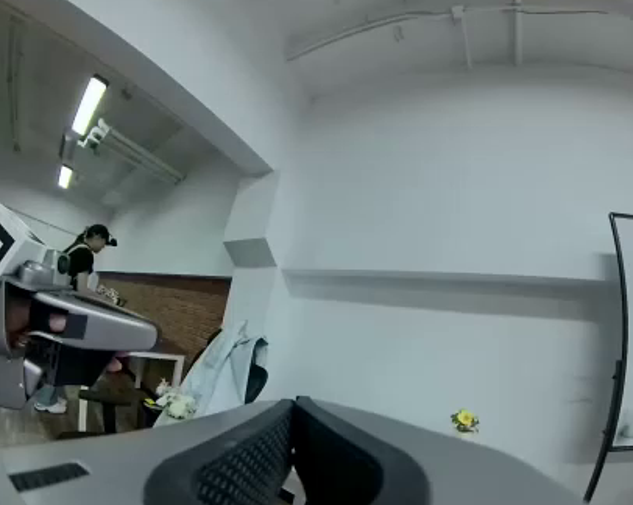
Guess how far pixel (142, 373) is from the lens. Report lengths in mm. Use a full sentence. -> From the viewpoint of this photo, pixel (142, 373) is 2056mm away.
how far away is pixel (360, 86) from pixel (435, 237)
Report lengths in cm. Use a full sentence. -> From pixel (435, 237) to pixel (360, 86) it is 157.0cm.
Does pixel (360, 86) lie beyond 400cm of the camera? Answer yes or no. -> no
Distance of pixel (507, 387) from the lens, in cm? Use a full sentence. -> Pixel (507, 387) sits 79.8cm from the camera.
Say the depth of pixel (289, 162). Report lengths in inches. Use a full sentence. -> From the viewpoint of this photo, pixel (289, 162) is 65.0in away.
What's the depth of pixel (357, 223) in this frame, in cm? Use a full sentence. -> The camera is separated from pixel (357, 223) by 132.2cm.
